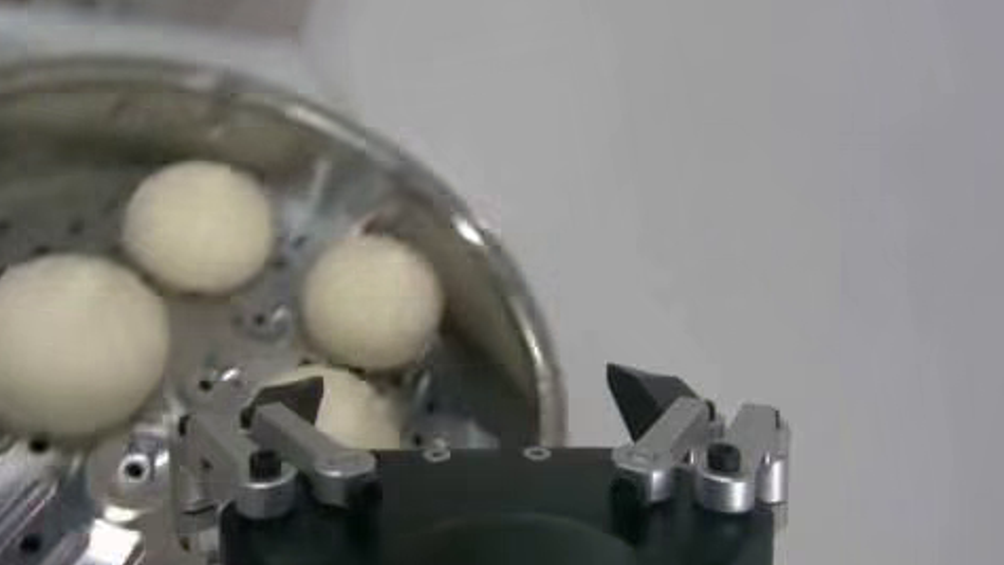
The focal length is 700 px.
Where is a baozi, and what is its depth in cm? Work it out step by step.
Pixel: (64, 341)
Edges: (48, 433), (82, 255)
Apparent size = √((82 - 48)² + (433 - 255)²) = 181 px
True size ≈ 7.1 cm
Depth = focal length × true size / apparent size = 700 × 7.1 / 181 = 27.5 cm
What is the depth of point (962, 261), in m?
0.414
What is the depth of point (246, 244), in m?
0.360
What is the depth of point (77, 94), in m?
0.336
